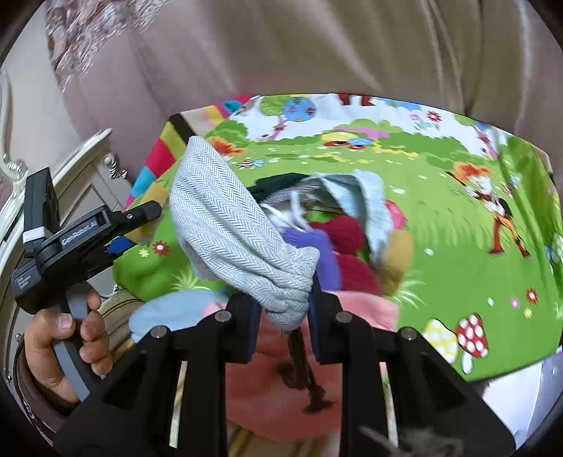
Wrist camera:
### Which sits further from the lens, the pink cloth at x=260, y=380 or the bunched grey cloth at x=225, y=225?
The pink cloth.

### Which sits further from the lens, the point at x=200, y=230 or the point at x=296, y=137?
The point at x=296, y=137.

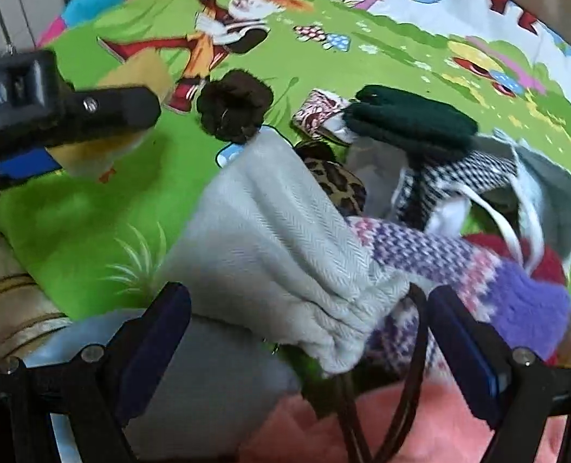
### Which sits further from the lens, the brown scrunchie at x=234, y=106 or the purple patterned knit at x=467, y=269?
The brown scrunchie.

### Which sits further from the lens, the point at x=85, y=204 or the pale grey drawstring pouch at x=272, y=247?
The point at x=85, y=204.

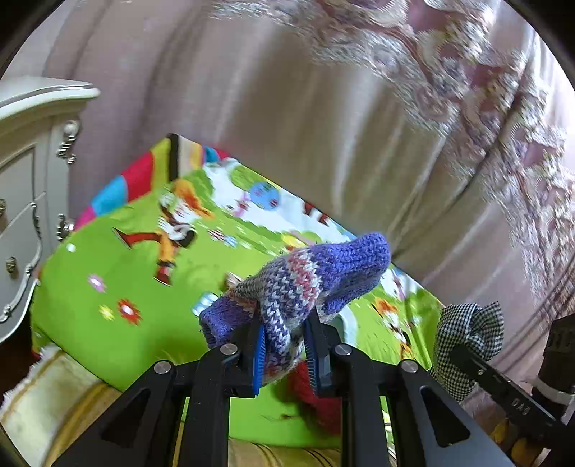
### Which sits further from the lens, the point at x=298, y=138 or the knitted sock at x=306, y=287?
The point at x=298, y=138.

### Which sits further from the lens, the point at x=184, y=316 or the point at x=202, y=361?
The point at x=184, y=316.

